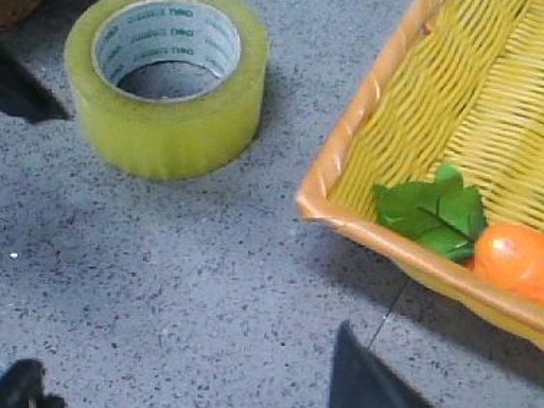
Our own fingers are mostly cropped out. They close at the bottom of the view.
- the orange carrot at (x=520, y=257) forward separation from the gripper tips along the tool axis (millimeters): 186
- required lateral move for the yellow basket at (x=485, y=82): right
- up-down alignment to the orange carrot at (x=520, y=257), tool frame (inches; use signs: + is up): -2.2
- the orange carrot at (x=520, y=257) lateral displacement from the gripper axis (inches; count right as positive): +5.7
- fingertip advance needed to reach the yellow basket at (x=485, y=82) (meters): 0.320
